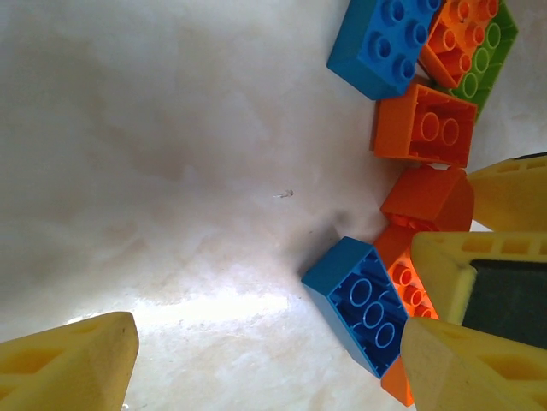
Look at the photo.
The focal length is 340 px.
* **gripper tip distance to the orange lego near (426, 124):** 12.0 cm
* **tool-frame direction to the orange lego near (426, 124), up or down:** Up
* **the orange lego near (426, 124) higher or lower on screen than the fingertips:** Higher
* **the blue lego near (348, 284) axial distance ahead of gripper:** 4.9 cm
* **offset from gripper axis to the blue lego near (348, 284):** Right: 3.4 cm, down: 2.3 cm
